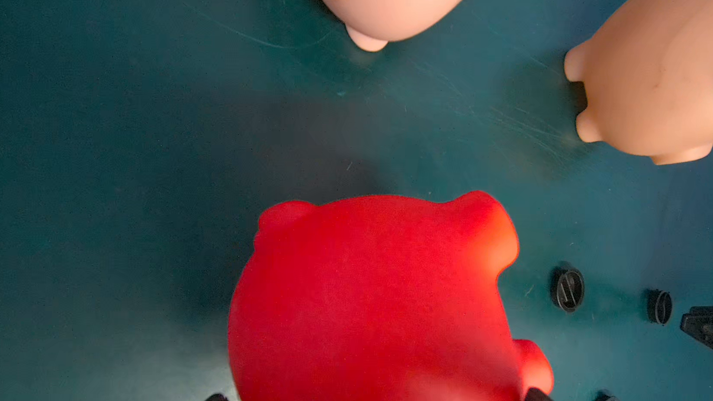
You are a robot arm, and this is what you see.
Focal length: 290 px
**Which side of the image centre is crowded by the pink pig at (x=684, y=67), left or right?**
Right

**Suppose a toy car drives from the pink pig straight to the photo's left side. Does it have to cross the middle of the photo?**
Yes

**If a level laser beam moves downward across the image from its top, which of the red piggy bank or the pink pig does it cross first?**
The pink pig

